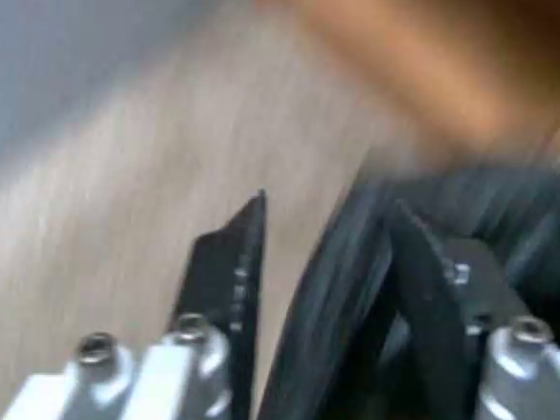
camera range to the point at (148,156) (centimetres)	48.1
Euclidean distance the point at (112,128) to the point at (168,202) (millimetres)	90
